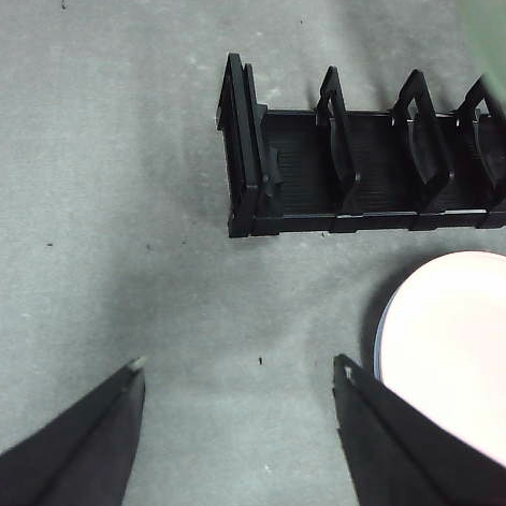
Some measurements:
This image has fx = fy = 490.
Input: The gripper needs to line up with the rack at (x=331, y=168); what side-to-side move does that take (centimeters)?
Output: Maybe 7.7 cm right.
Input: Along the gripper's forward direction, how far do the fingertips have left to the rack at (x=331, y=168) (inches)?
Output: Around 12.3 in to go.
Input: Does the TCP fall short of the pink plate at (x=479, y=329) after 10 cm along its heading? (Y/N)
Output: Y.
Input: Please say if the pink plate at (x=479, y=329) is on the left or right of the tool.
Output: I'd say right.
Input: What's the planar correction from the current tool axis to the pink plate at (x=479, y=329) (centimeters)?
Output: It's 19.4 cm right and 12.5 cm down.
